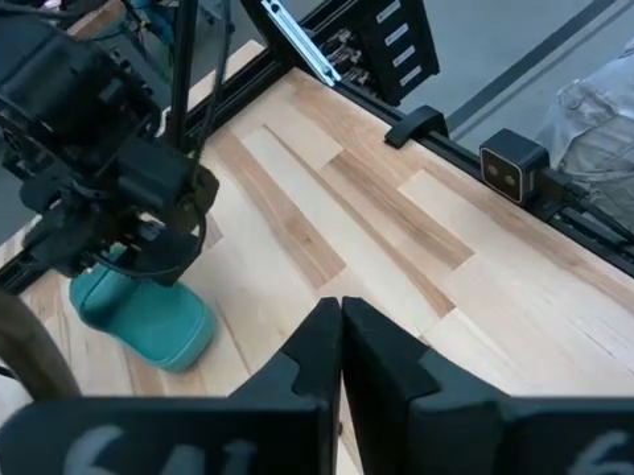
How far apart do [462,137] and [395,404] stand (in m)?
1.525

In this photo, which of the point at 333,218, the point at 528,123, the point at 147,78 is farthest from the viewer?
the point at 147,78

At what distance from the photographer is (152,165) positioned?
314 millimetres

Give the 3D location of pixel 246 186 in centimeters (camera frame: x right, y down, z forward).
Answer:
(-9.1, -6.5, 54.8)

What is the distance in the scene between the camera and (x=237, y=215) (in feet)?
1.721

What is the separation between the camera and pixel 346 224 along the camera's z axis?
17.25 inches

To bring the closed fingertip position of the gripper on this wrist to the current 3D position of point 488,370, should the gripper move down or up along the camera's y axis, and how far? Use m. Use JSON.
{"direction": "down", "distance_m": 0.074}

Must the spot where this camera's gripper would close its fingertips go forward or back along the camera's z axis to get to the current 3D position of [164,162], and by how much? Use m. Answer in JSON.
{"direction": "forward", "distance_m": 0.208}

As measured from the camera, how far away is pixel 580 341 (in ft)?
0.949

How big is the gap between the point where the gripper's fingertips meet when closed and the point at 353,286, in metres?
0.285

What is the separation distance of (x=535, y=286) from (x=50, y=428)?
1.127 ft

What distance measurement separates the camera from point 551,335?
0.299 m

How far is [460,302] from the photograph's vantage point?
0.341 metres

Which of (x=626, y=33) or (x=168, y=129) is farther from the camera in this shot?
(x=626, y=33)

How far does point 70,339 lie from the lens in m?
0.533

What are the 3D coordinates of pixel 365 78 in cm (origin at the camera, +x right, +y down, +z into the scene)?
(8.1, -26.8, 72.5)

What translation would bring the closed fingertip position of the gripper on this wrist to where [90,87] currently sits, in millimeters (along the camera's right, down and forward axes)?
(-161, -123, 177)

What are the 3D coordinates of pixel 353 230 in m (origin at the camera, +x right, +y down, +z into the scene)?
(0.036, -0.007, 0.430)

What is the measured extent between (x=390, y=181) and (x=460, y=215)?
0.088 meters

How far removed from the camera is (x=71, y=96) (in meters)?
0.280

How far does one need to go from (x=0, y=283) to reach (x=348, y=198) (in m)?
0.595

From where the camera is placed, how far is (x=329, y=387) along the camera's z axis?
6.2 centimetres

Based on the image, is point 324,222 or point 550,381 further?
point 324,222

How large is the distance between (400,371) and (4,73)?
1.030 feet

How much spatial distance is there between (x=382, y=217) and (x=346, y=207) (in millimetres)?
44

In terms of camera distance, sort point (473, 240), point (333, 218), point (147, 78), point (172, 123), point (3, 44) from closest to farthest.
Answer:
1. point (3, 44)
2. point (473, 240)
3. point (333, 218)
4. point (172, 123)
5. point (147, 78)
